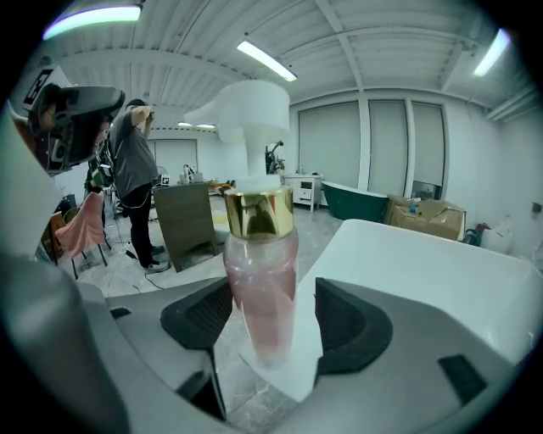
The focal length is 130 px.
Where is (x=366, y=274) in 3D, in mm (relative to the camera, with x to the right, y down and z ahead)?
(417, 258, 464)

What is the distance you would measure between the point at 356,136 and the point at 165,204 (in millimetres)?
3660

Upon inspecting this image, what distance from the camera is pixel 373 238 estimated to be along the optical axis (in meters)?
0.543

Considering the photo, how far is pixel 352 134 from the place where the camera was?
2.426 m

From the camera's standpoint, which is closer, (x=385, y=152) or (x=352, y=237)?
(x=352, y=237)

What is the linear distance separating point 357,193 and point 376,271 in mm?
1955

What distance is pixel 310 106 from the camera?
2762 millimetres

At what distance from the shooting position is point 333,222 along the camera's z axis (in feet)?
7.505

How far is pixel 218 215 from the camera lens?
80.62 inches

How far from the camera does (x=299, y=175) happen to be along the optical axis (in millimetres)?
3021

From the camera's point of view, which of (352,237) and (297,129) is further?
(297,129)

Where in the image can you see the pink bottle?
[260, 280]

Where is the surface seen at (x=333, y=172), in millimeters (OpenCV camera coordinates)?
(1547, -1118, 3013)

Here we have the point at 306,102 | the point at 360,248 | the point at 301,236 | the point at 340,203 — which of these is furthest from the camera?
the point at 306,102

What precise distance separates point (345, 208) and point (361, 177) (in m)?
0.964

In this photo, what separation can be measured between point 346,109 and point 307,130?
1.169 m

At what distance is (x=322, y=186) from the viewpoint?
2.542 metres

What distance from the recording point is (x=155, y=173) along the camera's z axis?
3.063ft
